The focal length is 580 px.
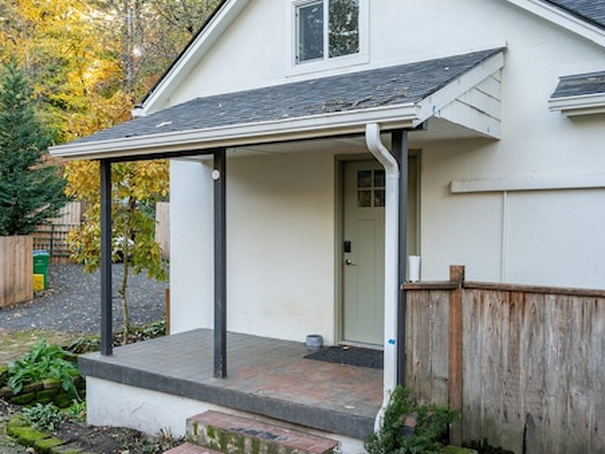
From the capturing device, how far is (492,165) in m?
5.64

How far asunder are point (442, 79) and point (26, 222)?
12.7 m

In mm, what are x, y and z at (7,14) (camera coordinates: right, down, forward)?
(-9007, -6488, 17271)

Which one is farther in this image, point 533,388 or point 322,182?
point 322,182

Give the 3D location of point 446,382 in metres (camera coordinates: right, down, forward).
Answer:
(0.99, 1.08, 4.04)

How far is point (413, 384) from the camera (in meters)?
4.14

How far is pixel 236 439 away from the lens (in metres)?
4.49

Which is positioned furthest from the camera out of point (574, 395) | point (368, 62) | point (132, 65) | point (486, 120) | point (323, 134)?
point (132, 65)

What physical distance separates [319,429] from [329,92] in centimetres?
302

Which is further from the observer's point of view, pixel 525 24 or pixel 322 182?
pixel 322 182

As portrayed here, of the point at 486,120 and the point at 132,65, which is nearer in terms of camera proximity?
the point at 486,120

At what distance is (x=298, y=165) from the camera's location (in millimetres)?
6981

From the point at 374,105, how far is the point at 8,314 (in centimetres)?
1026

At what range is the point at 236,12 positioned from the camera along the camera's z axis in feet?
24.3

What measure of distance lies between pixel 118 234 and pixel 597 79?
6379 mm

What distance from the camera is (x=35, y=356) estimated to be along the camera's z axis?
23.1 ft

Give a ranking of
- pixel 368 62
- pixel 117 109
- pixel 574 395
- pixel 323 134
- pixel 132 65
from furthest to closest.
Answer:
pixel 132 65 > pixel 117 109 > pixel 368 62 > pixel 323 134 > pixel 574 395

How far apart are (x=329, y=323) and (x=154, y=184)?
321cm

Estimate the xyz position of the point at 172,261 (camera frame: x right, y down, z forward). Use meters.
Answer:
(-1.81, 0.48, 7.92)

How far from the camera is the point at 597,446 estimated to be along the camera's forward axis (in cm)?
356

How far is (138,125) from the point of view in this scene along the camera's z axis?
21.2 ft

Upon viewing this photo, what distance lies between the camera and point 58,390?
22.5 feet

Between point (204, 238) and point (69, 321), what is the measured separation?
4.97m
